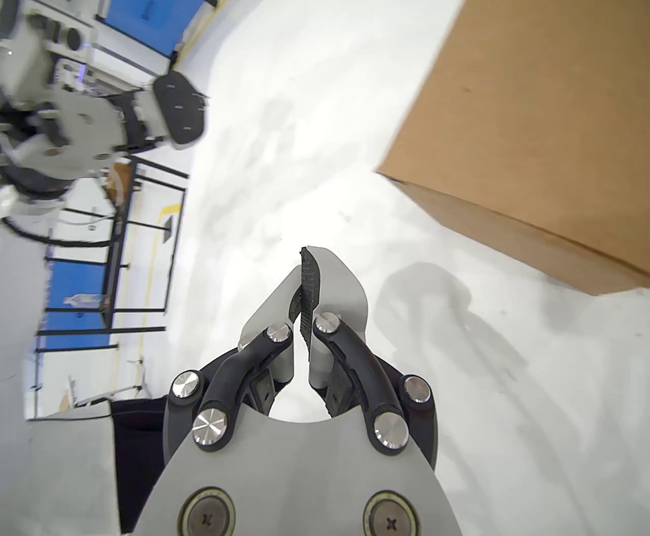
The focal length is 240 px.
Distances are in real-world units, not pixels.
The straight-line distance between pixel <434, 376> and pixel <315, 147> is 21 cm.
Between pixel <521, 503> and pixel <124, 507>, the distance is 72 cm.
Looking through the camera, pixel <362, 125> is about 20 cm away.
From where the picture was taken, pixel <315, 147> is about 23 cm away.
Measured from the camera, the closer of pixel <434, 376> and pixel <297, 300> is pixel <297, 300>.
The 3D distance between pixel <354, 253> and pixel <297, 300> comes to 9 cm.
